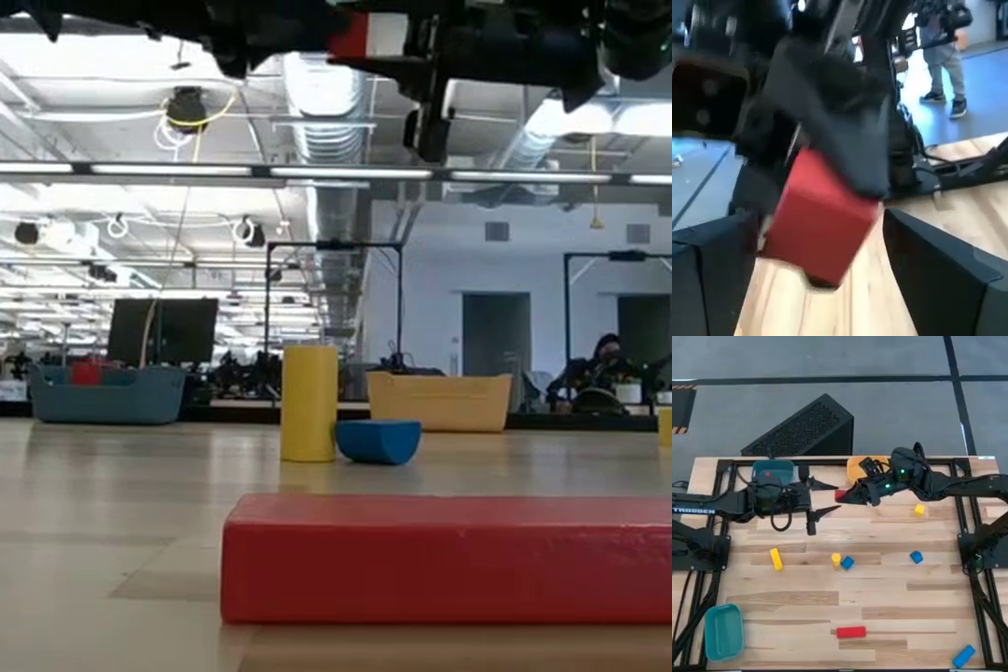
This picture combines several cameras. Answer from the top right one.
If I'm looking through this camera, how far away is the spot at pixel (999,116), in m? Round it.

I'd estimate 2.84 m.

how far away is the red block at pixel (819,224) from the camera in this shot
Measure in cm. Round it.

Roughly 10 cm from the viewpoint.

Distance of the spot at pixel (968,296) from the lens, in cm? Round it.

About 7 cm.

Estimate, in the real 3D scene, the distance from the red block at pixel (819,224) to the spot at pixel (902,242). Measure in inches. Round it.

The distance is about 1 in.

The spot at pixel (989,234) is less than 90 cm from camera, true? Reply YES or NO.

YES.

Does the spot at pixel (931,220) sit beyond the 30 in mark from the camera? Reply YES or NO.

NO.

